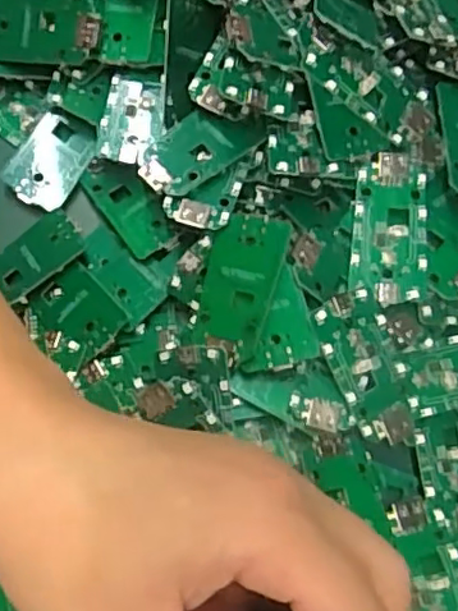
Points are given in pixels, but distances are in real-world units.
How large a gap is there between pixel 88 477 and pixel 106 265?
0.176 metres

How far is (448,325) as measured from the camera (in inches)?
12.29

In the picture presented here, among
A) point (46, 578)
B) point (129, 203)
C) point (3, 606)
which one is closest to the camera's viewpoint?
point (46, 578)

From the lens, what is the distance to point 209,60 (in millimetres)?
319

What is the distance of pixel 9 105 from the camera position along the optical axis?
1.137ft

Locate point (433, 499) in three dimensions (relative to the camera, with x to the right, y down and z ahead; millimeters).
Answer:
(85, 81, 300)

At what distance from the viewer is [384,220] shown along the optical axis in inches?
12.07

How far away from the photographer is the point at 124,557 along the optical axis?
152mm

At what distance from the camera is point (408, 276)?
302mm

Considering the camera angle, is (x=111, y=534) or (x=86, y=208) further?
(x=86, y=208)

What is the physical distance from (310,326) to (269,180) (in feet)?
0.252

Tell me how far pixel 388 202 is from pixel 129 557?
8.11 inches

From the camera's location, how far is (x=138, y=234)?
1.047ft

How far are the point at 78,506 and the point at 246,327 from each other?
0.481ft

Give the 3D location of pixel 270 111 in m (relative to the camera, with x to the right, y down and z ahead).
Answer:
(0.017, -0.081, 0.298)

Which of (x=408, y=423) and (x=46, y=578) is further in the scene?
(x=408, y=423)

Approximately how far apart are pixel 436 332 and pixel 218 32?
0.165 meters

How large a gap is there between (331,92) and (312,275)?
7.9 cm

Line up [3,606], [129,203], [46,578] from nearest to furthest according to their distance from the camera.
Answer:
[46,578]
[3,606]
[129,203]

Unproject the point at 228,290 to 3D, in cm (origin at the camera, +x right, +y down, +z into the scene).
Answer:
(0.0, -0.6, 29.5)

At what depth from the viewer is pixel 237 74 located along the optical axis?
0.298 meters

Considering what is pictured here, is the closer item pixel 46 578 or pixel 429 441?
pixel 46 578

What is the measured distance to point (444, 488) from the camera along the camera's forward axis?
0.304m
